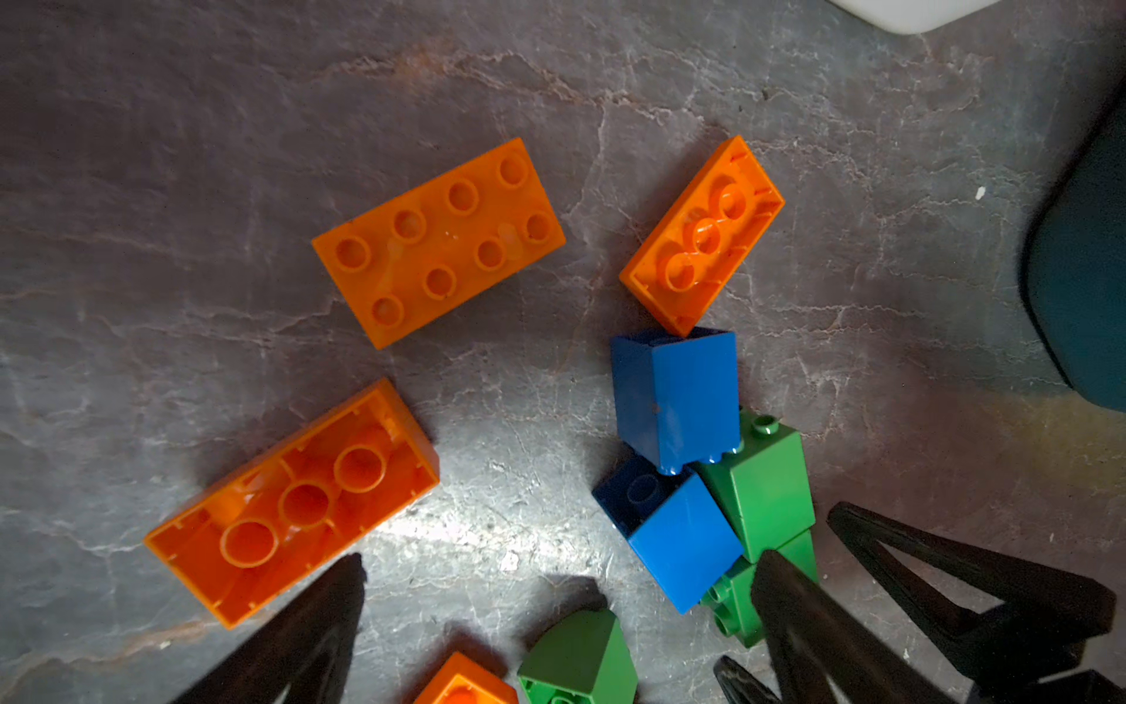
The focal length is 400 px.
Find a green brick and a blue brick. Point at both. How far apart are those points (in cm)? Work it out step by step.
Green brick: pixel (576, 668), depth: about 14.2 cm
Blue brick: pixel (674, 375), depth: about 12.8 cm
Difference across the image: about 10.4 cm
Depth difference = 14.2 - 12.8 = 1.4 cm
Distance = sqrt(difference across the image^2 + depth difference^2) = sqrt(10.4^2 + 1.4^2) = 10.5 cm
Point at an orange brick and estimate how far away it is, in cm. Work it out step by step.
Pixel: (686, 262)
Opposite edges: (649, 310), (760, 166)
Size in pixels = sqrt((760 - 649)^2 + (310 - 166)^2) = 182 px
True size: about 6.6 cm
Depth = focal length * true size / size in pixels = 400 * 6.6 / 182 = 14.5 cm
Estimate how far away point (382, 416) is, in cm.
11.4
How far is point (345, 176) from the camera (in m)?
0.120
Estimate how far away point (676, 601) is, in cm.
13.8
